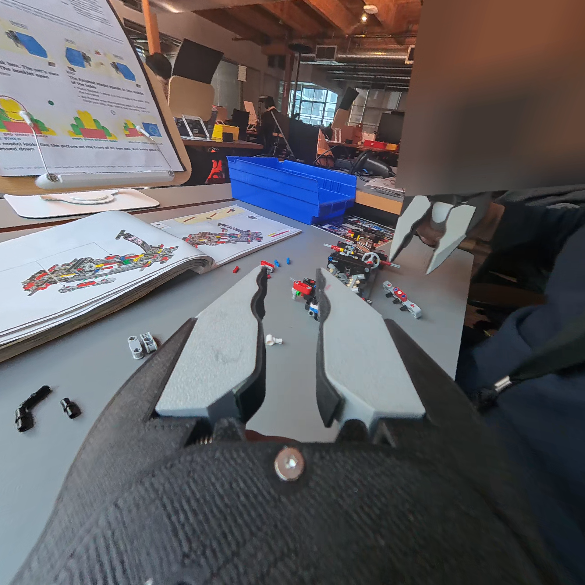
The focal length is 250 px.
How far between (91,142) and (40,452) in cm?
45.9

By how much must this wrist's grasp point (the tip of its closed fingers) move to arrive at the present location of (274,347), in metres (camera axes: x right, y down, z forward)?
(-0.018, 0.069, 0.089)

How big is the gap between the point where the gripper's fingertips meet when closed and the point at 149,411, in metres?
0.107

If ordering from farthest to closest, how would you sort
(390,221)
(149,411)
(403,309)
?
1. (390,221)
2. (403,309)
3. (149,411)

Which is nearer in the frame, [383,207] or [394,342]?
[394,342]

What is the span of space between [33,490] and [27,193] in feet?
1.289

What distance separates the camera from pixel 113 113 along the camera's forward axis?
1.412ft

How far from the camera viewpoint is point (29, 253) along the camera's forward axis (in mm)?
292

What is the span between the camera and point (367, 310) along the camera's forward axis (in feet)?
0.323

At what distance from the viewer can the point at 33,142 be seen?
1.126ft

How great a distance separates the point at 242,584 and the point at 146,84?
691 millimetres

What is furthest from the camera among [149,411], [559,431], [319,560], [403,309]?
[403,309]

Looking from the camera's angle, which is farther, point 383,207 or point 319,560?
point 383,207

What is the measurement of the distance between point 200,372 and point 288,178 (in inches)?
21.87

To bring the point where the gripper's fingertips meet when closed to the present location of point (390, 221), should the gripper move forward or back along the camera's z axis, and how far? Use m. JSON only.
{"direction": "forward", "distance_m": 0.533}

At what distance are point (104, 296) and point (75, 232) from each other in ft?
0.541

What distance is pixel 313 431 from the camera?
178mm

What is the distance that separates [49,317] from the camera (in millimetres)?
210

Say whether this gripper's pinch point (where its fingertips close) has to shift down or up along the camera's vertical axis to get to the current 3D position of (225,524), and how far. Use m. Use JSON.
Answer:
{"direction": "down", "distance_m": 0.055}

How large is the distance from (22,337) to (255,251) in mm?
290

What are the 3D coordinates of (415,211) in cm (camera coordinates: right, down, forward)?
(16.4, -10.8, 32.7)

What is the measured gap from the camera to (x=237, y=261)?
380 millimetres

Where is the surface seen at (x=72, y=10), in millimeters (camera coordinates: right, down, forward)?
(-360, -461, 402)

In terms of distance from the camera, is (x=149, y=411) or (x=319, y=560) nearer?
(x=319, y=560)

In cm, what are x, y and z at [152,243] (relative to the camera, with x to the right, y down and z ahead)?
(-19.3, -6.7, 33.8)

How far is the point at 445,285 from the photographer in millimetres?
411

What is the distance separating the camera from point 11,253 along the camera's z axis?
0.943ft
